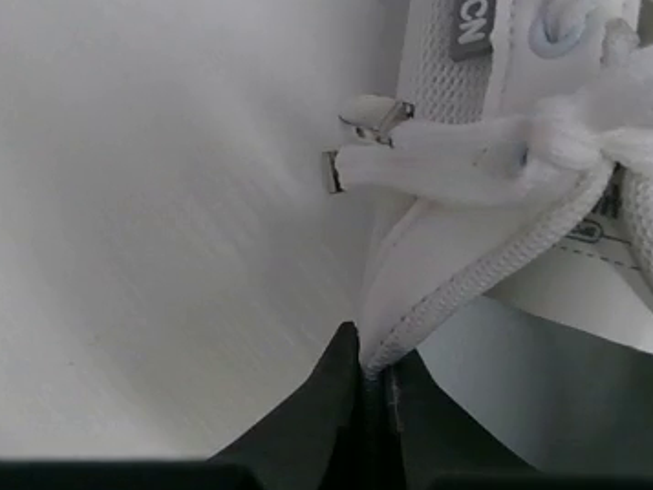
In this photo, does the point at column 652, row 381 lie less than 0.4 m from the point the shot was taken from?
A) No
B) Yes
B) Yes

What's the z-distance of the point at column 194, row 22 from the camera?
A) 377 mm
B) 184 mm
B) 184 mm

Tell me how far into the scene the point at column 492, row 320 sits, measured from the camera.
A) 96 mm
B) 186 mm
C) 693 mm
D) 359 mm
B) 186 mm

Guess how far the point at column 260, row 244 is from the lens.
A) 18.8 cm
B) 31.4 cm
A) 18.8 cm

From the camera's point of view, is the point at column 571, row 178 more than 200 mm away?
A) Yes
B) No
B) No

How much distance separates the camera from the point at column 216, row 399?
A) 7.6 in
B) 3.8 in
A) 7.6 in

